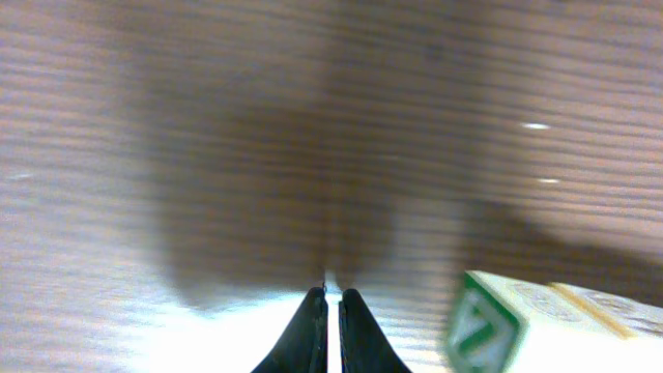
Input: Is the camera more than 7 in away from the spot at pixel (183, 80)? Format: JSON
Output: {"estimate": false}
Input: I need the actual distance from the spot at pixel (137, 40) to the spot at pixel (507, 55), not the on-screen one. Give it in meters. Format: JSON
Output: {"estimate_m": 0.099}
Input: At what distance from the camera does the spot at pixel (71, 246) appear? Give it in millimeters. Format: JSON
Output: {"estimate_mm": 93}
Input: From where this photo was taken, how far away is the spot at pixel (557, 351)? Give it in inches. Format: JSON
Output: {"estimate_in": 3.1}
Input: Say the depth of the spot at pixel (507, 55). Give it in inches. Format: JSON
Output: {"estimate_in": 3.7}
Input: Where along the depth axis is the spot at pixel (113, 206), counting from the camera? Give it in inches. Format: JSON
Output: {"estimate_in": 3.6}
